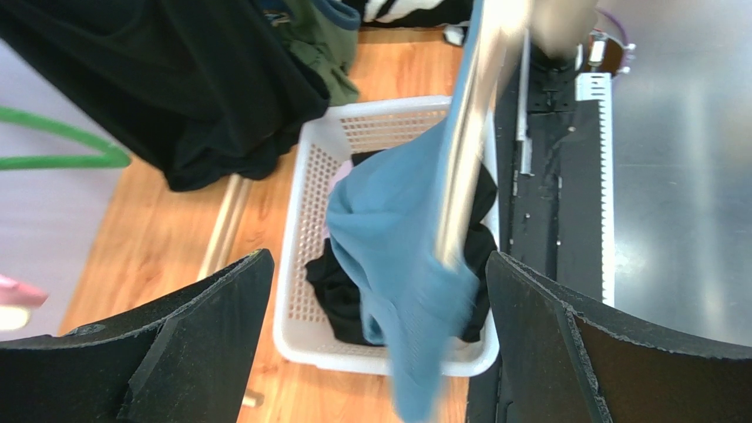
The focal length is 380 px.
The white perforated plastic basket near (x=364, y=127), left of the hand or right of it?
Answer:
Left.
